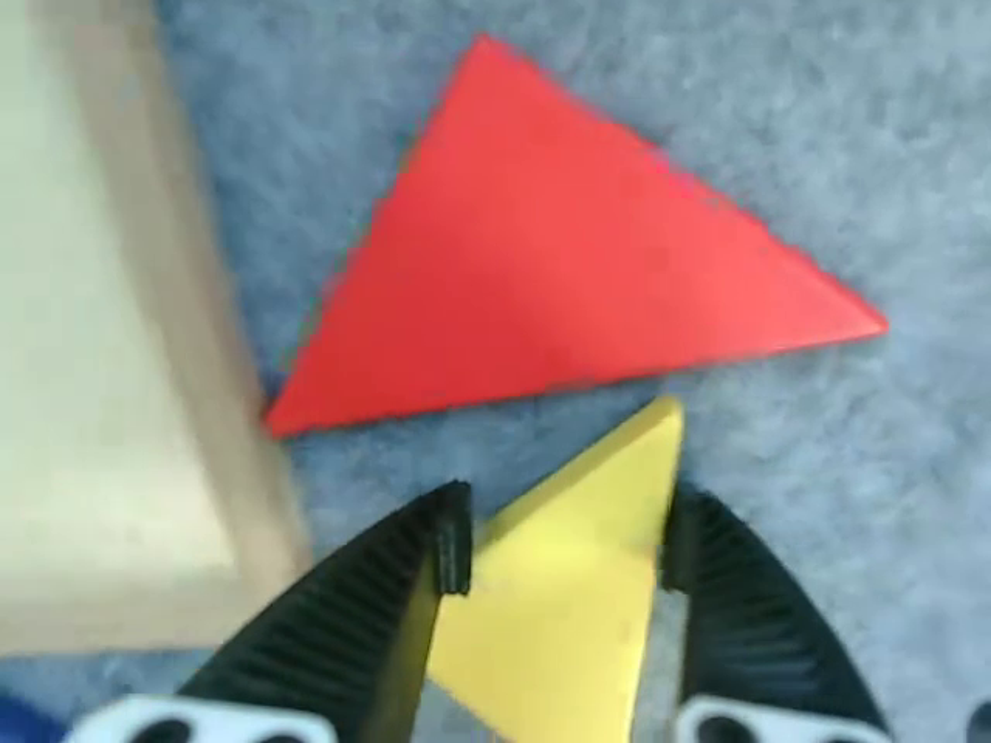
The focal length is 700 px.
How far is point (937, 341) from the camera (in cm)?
10.9
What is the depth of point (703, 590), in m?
0.095
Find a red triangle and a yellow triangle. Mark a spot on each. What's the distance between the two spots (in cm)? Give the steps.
Red triangle: at (558, 296), depth ≈ 9.9 cm
Yellow triangle: at (565, 606), depth ≈ 12.3 cm
Offset in the image plane ≈ 5.2 cm
Depth offset = 12.3 - 9.9 = 2.4 cm
Distance = sqrt(offset in the image plane^2 + depth offset^2) = sqrt(5.2^2 + 2.4^2) = 5.7 cm
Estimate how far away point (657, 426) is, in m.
0.108
